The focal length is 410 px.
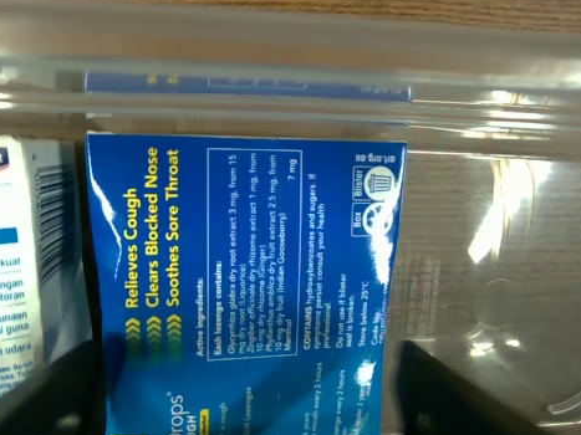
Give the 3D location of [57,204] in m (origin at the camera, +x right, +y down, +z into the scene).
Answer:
(-0.056, -0.003, 0.092)

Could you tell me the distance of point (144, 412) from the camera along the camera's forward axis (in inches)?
3.87

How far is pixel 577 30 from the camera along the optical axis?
14.9 cm

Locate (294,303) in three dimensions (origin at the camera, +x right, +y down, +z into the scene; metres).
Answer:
(0.001, 0.022, 0.104)

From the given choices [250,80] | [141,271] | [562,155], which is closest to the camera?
[141,271]

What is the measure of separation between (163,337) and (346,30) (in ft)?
0.355

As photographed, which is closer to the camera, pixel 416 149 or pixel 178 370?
pixel 178 370

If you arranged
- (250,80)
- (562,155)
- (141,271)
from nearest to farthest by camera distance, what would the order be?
(141,271), (250,80), (562,155)

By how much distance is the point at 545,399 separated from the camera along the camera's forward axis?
0.176 meters

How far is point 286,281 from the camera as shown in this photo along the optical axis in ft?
0.337

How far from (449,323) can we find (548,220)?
53 mm

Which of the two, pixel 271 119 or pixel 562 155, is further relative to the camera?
pixel 562 155

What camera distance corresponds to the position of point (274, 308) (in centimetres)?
10.3

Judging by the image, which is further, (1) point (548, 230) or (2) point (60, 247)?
(1) point (548, 230)

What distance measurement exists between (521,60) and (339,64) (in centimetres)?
6.6

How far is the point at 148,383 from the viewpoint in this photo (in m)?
0.097

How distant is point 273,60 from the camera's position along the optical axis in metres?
0.129

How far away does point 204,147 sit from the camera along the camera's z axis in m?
0.094

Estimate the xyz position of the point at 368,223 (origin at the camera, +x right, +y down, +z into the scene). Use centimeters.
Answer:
(2.0, 0.1, 10.6)

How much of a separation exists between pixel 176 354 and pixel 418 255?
94 mm

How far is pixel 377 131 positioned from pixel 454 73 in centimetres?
3.3

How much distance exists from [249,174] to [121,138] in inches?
1.21

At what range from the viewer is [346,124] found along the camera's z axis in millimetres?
137
